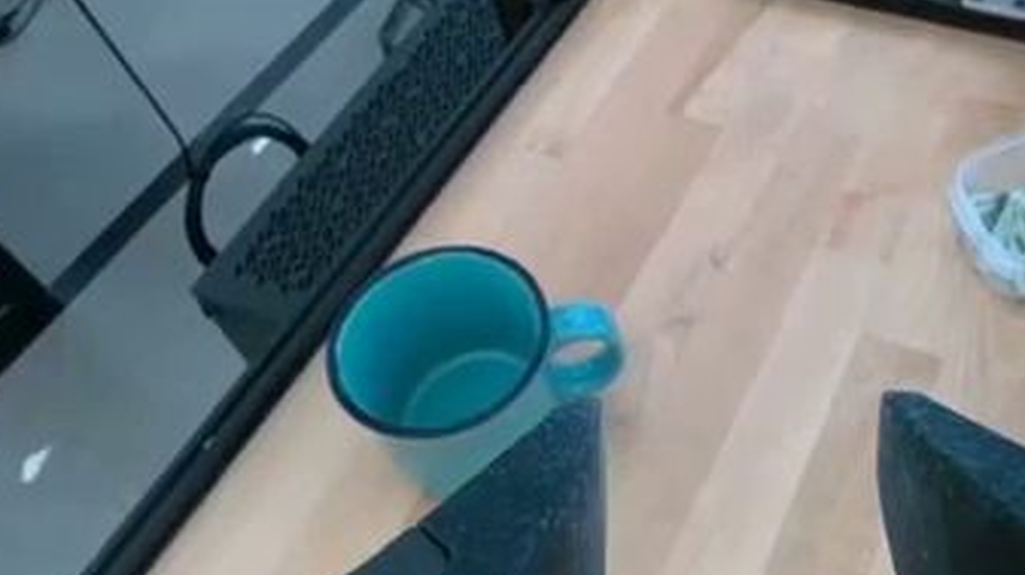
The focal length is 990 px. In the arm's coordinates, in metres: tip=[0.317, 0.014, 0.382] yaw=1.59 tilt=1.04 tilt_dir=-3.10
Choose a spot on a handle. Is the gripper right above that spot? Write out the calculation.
Handle: at (585, 324)
Going straight down, the gripper lands: below the picture
Offset right in the picture ≈ -0.055 m
Offset up in the picture ≈ 0.241 m
Picture right, in the arm's axes = (cos(yaw), sin(yaw)) = (cos(1.59), sin(1.59)) = (-0.019, 1.000)
Picture up, in the arm's axes = (-sin(yaw), cos(yaw)) = (-1.000, -0.019)
Move = offset right × picture right + offset up × picture up = -0.055 × (-0.019, 1.000) + 0.241 × (-1.000, -0.019) = (-0.240, -0.060) m
New position = tip + move = (0.317, 0.014) + (-0.240, -0.060) = (0.077, -0.046) m
Length of the move = √((-0.240)² + (-0.060)²) = 0.247 m
Lined up (within 0.02 m)? 0.247 ≥ 0.02, so no
